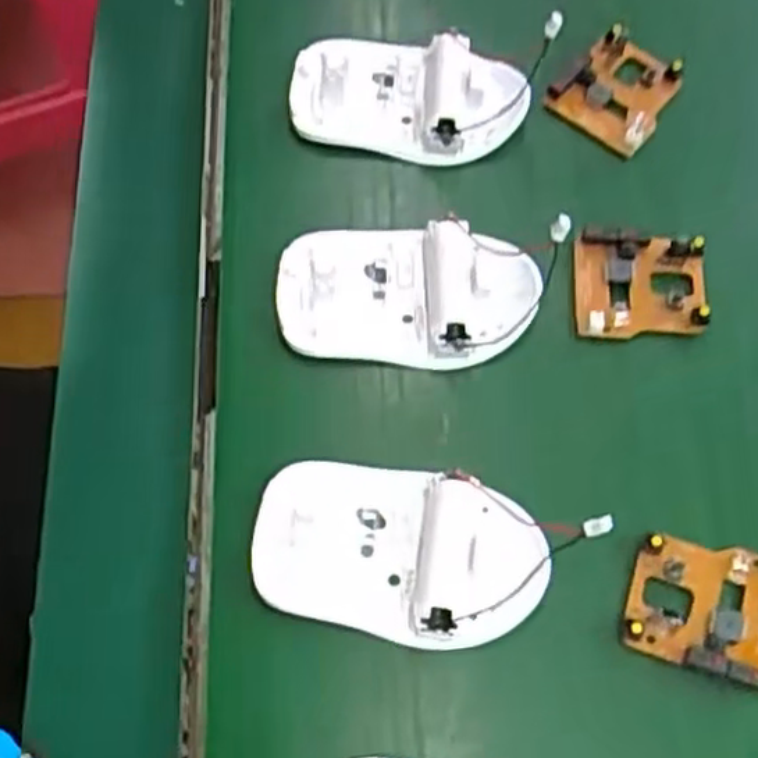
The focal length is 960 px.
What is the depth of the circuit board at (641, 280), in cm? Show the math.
Opposite edges: (572, 287), (706, 287)
Physical size ≈ 5.2 cm
Size in the image = 706 − 572 = 134 px
Distance from the camera = focal length × physical size / size in the image = 960 × 5.2 / 134 = 37.3 cm
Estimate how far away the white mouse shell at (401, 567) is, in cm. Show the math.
Opposite edges: (255, 523), (548, 588)
Physical size ≈ 10.2 cm
Size in the image = √((548 − 255)² + (588 − 523)²) = 300 px
Distance from the camera = focal length × physical size / size in the image = 960 × 10.2 / 300 = 32.6 cm
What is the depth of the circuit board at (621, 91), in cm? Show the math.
Opposite edges: (549, 86), (645, 143)
Physical size ≈ 4.8 cm
Size in the image = √((645 − 549)² + (143 − 86)²) = 112 px
Distance from the camera = focal length × physical size / size in the image = 960 × 4.8 / 112 = 41.1 cm
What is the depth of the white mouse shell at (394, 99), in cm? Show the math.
Opposite edges: (287, 96), (531, 96)
Physical size ≈ 10.2 cm
Size in the image = 531 − 287 = 244 px
Distance from the camera = focal length × physical size / size in the image = 960 × 10.2 / 244 = 40.1 cm
